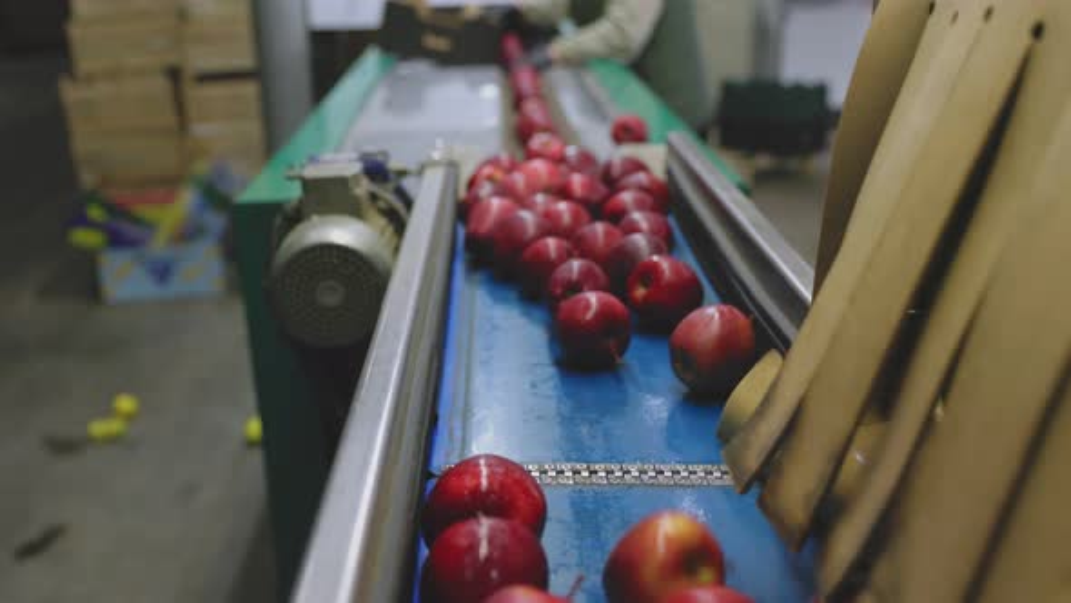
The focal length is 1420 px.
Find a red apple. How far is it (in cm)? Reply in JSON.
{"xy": [483, 496], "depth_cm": 96.9}
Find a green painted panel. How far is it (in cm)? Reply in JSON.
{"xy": [650, 109], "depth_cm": 213.8}
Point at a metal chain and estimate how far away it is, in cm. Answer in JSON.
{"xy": [628, 474], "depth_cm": 107.5}
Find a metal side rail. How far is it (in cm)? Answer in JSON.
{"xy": [739, 244], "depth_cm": 132.6}
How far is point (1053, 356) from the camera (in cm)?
79.2
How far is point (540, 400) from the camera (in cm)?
117.6
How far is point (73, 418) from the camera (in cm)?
228.4
